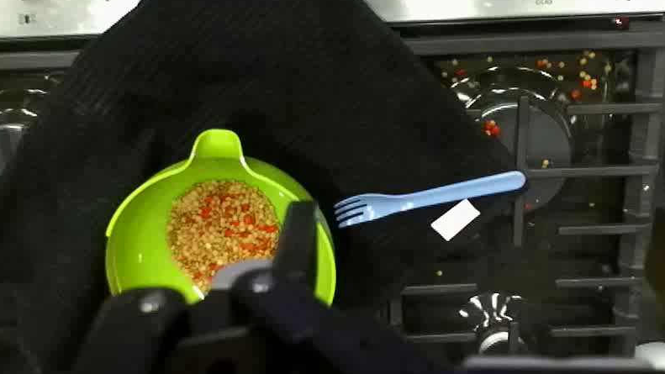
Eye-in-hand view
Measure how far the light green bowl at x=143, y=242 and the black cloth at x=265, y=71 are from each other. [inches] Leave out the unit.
7.0
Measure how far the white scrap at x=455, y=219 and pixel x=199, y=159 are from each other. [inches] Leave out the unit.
9.1
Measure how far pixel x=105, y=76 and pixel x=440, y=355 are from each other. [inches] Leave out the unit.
17.8
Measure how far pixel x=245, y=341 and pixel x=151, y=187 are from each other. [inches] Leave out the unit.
15.9
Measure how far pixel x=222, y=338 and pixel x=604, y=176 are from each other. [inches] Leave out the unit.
22.3
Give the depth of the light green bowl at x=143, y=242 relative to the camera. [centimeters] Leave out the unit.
53.5
